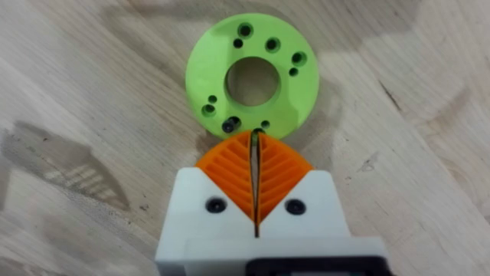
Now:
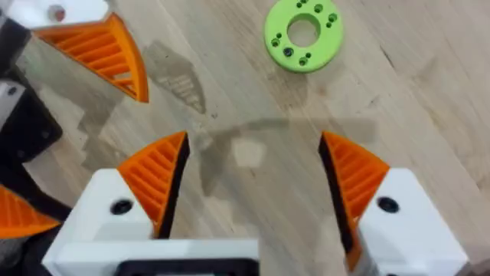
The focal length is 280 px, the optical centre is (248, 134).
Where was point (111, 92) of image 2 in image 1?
out of view
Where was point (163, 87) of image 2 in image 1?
[58, 183]
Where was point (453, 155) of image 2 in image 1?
[474, 210]
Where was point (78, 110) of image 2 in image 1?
out of view
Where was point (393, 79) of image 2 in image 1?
[398, 127]
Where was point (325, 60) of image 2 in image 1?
[293, 129]
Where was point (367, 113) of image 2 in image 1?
[361, 177]
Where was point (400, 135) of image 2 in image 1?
[406, 197]
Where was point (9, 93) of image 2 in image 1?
out of view
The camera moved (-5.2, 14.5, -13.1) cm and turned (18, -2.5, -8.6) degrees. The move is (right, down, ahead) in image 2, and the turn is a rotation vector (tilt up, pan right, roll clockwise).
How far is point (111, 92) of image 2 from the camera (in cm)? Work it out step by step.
In image 1: out of view, so can't triangulate
Depth by eye ≈ 35.4 cm
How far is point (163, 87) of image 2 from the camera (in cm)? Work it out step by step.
In image 1: (58, 183)
Lens distortion: small
Without the rotation = (58, 183) rotated by (-18, 2.5, 8.6) degrees = (46, 247)
Disparity in y = 247 - 87 = 160 px
Pixels from centre = 247 - 134 = 113 px
Depth = (focal length · move down - pixels from centre · move ahead) / disparity = (280 · 14.5 - 113 · (-13.1)) / 160 = (4060 - (-1480.3)) / 160 = 5540.3 / 160 = 34.6 cm
